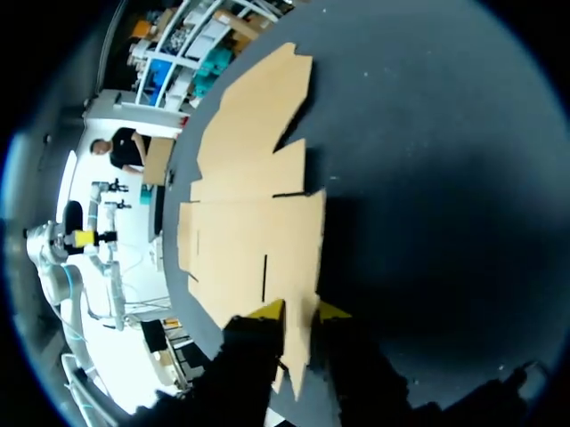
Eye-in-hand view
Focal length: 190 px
1. How distant is the box located at (250, 223) from the surface at (321, 157) in centimeters? Round it.
9 cm
2. how far away is the box located at (250, 223) from the camera in this shot
In centimeters, please. Round it.
18 cm
3. How far from the camera would you say the surface at (321, 157) is in centimeters? Round it.
13 cm
